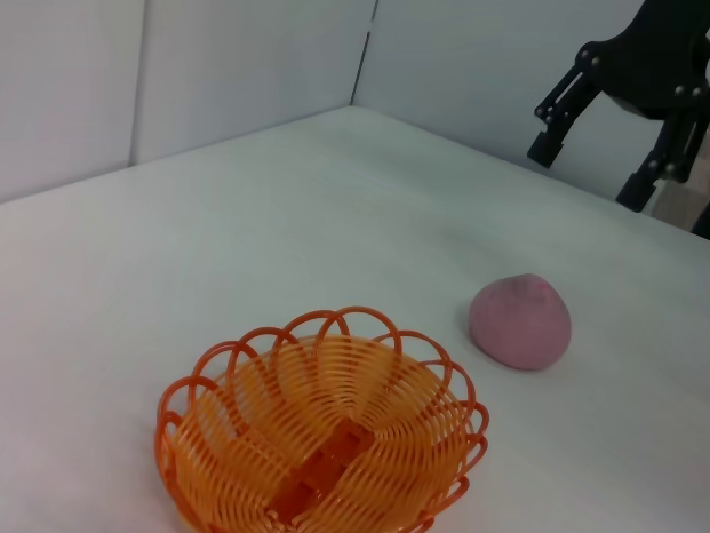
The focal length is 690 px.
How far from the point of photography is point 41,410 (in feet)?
1.030

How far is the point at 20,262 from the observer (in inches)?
16.00

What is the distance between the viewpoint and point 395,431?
340mm

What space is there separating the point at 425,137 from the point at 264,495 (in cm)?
59.9

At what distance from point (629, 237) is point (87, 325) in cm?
52.8

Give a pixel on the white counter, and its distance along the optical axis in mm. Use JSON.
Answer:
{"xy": [222, 225], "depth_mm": 507}

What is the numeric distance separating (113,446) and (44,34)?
0.865 ft

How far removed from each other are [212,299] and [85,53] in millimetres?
187

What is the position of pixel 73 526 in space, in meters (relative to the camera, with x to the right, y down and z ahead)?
(-0.108, 0.100, 0.267)

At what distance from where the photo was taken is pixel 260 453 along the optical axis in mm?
307

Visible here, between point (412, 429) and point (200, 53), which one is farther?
point (200, 53)

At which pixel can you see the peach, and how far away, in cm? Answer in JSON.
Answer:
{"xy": [519, 323], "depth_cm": 42.5}

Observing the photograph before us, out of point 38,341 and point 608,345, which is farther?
point 608,345

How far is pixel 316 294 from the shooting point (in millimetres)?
455

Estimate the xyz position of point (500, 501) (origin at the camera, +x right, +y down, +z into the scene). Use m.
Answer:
(0.069, 0.113, 0.335)

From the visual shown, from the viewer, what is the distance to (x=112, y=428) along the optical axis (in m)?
0.315

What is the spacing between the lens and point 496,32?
2.560 ft

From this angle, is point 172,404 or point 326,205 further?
point 326,205

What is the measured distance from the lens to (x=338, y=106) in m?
0.838
